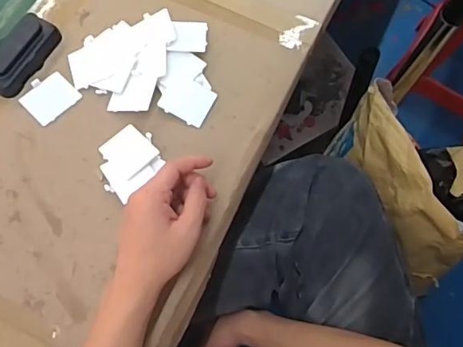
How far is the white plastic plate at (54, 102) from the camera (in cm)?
54.4
